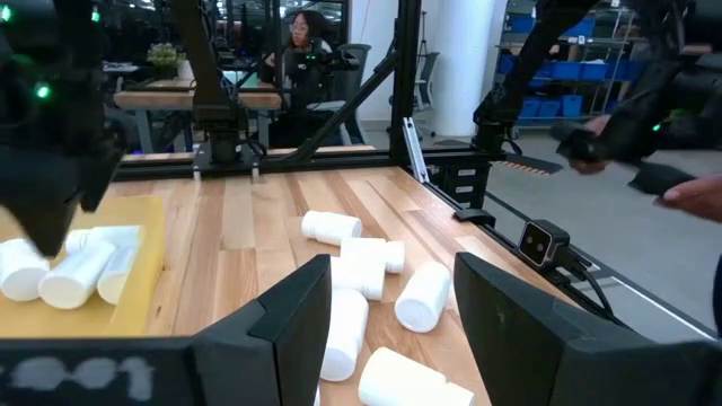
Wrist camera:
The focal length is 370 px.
> Checking: how far is the table at pixel (254,231) from the point at (86,245)? (in millimetres) No need to be exact.
Approx. 188 mm.
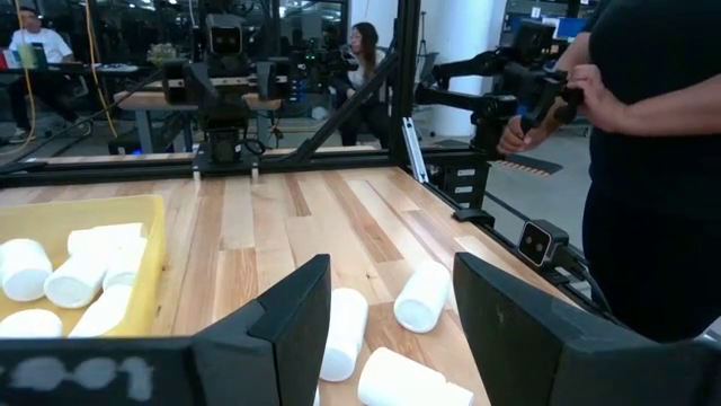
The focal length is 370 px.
> Checking: how far is the loose pill bottles at pixel (423,296) from the point at (512,303)? (in millimetres) No need to be exact.
Approx. 264 mm.
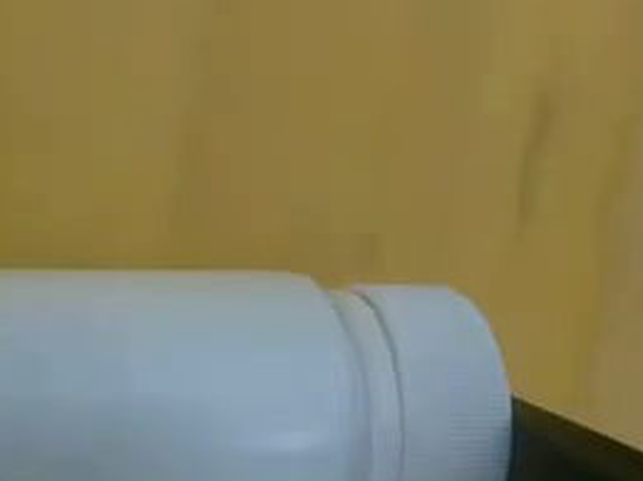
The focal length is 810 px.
> Checking: how far is the point at (286,400) from the small white plastic pill bottle at pixel (204,427)? (in millimetres) No need to be exact.
Approx. 10 mm.
